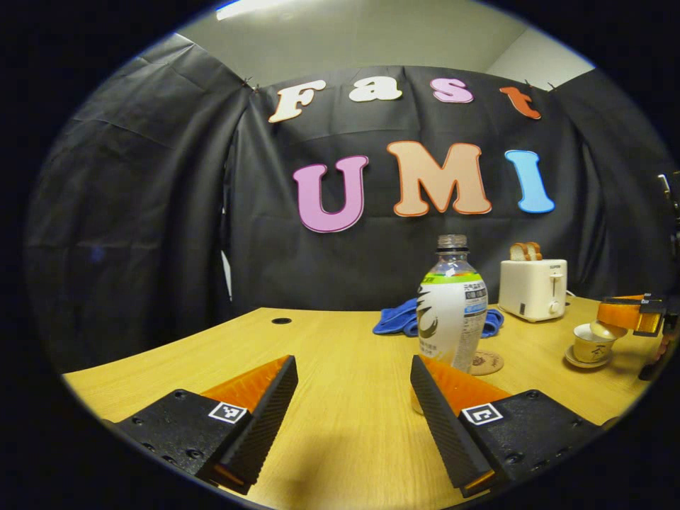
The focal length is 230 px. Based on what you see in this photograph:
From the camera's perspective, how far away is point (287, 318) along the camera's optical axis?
2.090 feet

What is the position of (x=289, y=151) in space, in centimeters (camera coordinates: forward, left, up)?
(85.0, 22.2, 49.4)

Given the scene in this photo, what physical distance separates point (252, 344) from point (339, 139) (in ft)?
2.77

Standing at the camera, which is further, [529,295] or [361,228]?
[361,228]

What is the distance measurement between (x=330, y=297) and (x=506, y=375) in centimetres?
62.8

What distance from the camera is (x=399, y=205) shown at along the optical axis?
2.411 ft

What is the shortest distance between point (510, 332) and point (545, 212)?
0.60 m

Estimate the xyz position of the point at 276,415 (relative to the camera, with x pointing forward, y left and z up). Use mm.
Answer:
(83, 34, -90)

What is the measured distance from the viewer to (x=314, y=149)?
2.710 feet

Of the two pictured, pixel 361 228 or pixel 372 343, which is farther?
pixel 361 228

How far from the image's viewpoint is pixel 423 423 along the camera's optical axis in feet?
0.52

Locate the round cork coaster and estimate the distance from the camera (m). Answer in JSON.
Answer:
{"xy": [486, 363], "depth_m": 0.250}

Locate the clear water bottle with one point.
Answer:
(452, 304)

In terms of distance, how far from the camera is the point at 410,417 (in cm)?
17.6

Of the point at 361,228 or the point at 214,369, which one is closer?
the point at 214,369

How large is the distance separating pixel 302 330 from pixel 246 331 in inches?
5.55

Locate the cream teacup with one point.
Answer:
(589, 346)

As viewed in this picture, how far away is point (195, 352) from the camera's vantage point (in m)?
0.34

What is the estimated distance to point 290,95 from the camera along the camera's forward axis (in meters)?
0.87

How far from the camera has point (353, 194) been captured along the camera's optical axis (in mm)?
774
